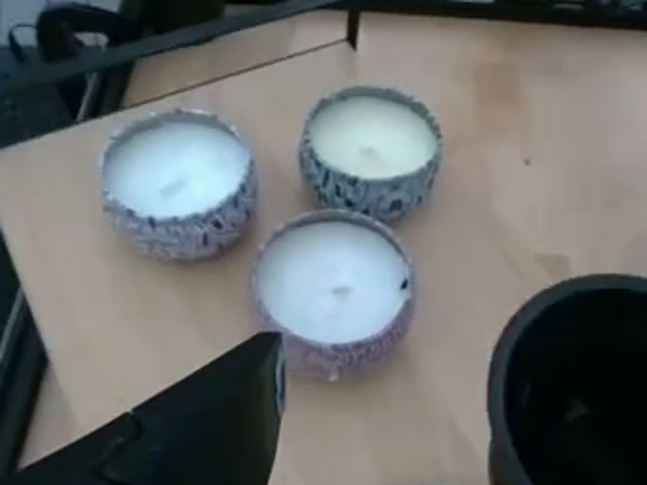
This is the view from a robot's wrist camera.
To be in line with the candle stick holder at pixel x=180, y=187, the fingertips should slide 90 millimeters left.
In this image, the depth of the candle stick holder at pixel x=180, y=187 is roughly 243 millimeters.
